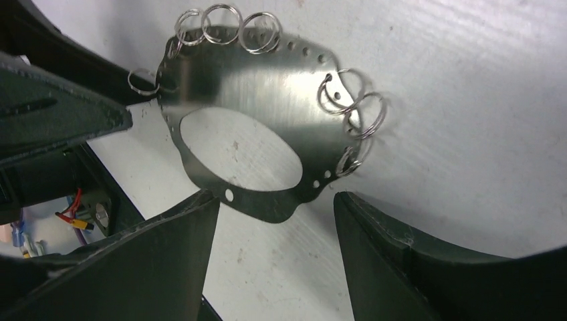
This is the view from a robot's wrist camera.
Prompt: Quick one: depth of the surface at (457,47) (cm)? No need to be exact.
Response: 11cm

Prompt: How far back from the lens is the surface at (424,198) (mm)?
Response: 127mm

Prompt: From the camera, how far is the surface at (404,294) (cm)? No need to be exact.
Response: 7cm

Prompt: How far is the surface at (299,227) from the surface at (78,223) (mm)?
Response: 358mm

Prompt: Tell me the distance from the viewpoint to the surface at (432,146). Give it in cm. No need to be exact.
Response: 12cm

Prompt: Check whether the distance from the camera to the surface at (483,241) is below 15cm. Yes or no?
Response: yes

